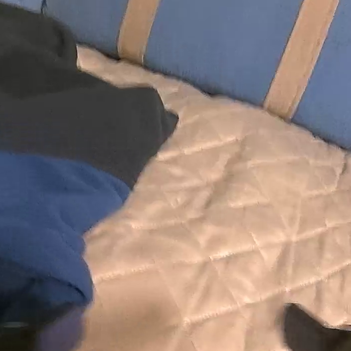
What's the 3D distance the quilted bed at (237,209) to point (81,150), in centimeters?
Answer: roughly 14.3 centimeters
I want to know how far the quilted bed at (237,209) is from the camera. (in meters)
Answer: I'd estimate 0.325 meters.
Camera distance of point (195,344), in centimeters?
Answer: It's about 21.8 centimeters away.
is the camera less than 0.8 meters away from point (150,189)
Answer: Yes.
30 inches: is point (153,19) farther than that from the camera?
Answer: No.
